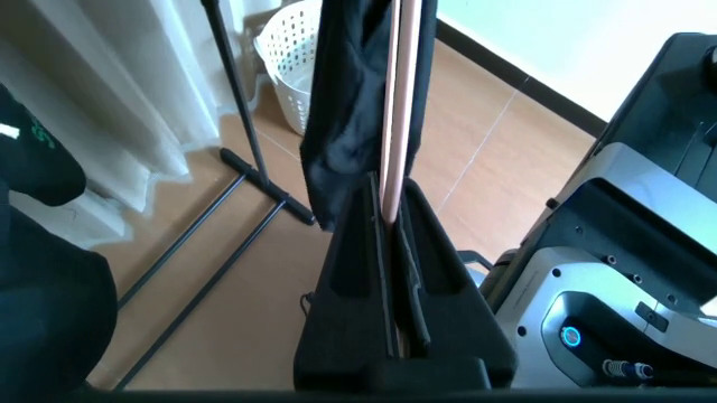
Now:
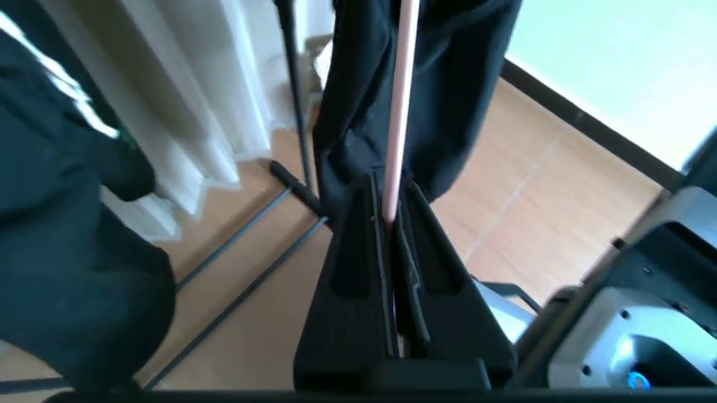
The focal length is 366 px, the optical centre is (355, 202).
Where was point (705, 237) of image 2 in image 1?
[626, 190]
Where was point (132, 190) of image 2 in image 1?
[56, 194]
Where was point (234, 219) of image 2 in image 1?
[188, 213]
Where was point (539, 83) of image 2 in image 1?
[486, 50]
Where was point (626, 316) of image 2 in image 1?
[558, 274]
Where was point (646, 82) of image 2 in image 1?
[584, 43]
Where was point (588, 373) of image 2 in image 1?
[523, 334]
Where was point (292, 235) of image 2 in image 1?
[251, 223]
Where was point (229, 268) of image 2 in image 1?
[187, 263]
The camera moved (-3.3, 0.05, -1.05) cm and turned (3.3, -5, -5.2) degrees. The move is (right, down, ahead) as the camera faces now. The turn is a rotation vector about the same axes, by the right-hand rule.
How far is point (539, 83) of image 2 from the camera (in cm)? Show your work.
Same point in image 1: (486, 50)
Lens distortion: small
Corrected for the turn = (486, 50) rotated by (-3.3, 5, 5.2) degrees = (533, 83)
Parallax in x = 533 - 539 = -6 px, too small to triangulate
Depth ≈ 142.4 cm
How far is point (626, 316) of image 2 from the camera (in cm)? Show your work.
Same point in image 1: (558, 274)
Lens distortion: small
Corrected for the turn = (558, 274) rotated by (-3.3, 5, 5.2) degrees = (596, 322)
Parallax in x = 596 - 626 = -30 px
Pixels from centre = 596 - 355 = 241 px
Depth = (focal length * move right - pixels from centre * move ahead) / parallax = (366 * (-3.3) - 241 * (-1.05)) / (-30) = (-1207.8 - (-253.05)) / (-30) = -954.75 / (-30) = 31.8 cm
